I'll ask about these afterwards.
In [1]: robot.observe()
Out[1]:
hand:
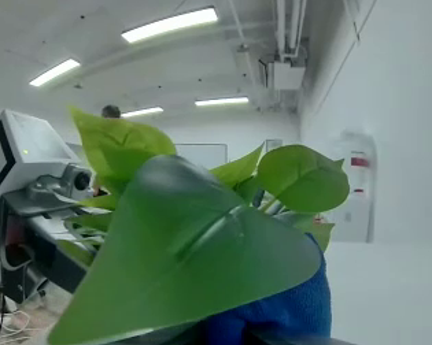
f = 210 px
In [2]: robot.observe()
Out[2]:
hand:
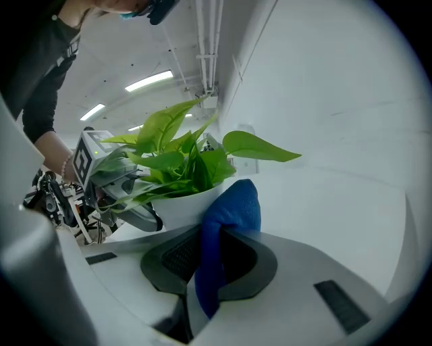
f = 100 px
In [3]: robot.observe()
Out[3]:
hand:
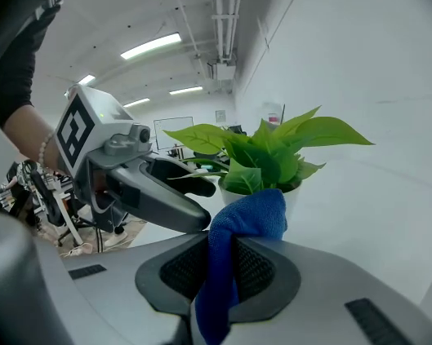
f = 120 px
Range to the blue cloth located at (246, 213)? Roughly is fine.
0.1 meters.
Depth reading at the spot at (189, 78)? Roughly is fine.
3.9 meters.
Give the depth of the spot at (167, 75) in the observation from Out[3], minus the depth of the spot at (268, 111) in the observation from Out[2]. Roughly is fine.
2.6 meters.
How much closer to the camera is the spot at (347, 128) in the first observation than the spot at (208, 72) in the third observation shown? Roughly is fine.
1.3 meters.
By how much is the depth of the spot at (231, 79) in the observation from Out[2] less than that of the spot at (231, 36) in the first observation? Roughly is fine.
1.5 meters.
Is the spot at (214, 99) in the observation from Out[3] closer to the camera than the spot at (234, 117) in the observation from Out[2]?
No.
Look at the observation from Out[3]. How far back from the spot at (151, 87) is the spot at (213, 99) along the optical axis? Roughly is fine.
0.8 meters.
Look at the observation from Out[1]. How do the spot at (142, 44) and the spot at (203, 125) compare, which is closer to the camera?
The spot at (142, 44).
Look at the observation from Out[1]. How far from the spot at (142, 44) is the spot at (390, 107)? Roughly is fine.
4.0 meters.
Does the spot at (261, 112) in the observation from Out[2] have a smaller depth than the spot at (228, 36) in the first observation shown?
Yes.
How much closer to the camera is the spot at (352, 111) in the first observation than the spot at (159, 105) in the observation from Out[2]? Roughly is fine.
1.9 meters.
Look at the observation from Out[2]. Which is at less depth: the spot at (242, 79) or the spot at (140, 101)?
The spot at (242, 79).
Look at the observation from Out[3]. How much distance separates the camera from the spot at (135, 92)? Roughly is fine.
4.0 meters.
